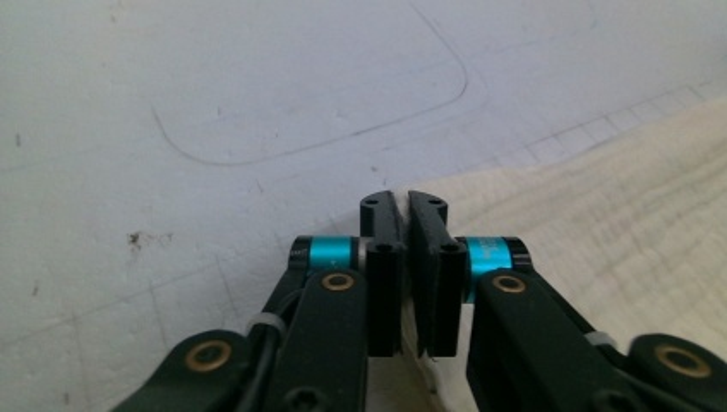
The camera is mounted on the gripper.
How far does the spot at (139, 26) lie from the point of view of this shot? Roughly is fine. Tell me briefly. Approximately 6 in.
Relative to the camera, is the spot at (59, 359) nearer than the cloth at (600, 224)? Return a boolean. True
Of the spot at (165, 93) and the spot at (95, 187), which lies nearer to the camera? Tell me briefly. Closer: the spot at (95, 187)
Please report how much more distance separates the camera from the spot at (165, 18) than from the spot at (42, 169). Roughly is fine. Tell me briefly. 2 in, approximately.
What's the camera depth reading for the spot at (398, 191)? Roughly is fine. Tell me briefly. Around 6 in.
